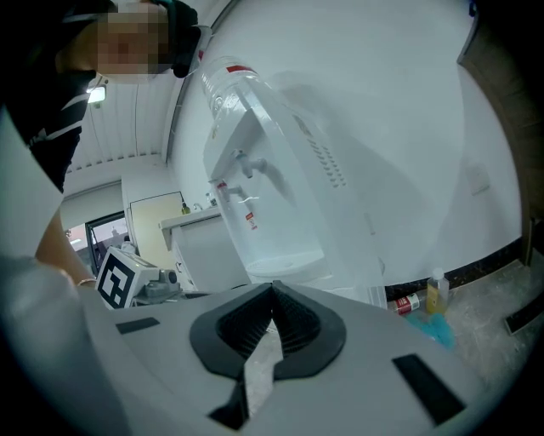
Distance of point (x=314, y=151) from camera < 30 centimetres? Yes
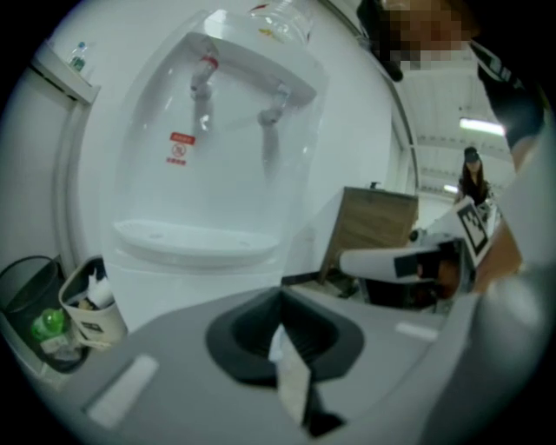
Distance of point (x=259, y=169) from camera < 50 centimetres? Yes
